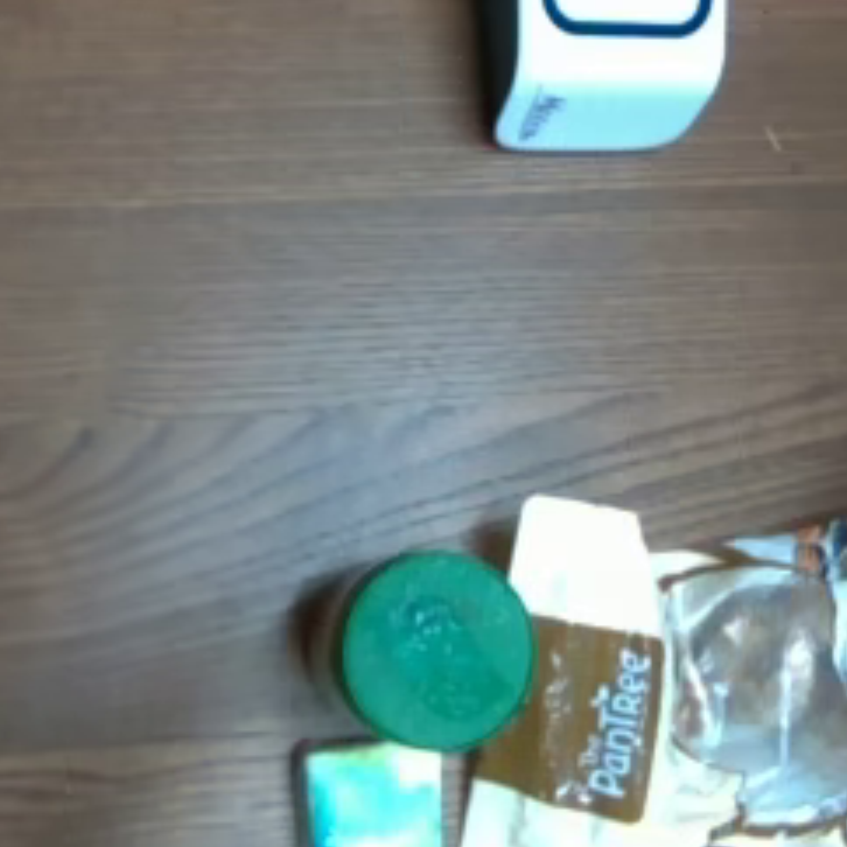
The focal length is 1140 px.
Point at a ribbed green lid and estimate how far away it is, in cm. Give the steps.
Pixel: (435, 631)
Endpoints: (337, 652), (533, 652)
Size in the image = 533 - 337 = 196 px
Real size ≈ 6.6 cm
Distance = focal length × real size / size in the image = 1140 × 6.6 / 196 = 38.4 cm
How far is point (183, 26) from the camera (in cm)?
48.7
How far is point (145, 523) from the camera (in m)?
0.448
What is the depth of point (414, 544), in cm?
46.8
